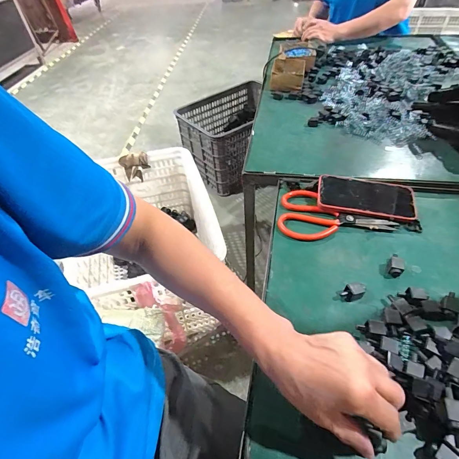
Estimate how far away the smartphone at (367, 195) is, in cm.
51.3
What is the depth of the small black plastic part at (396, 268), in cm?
43.2
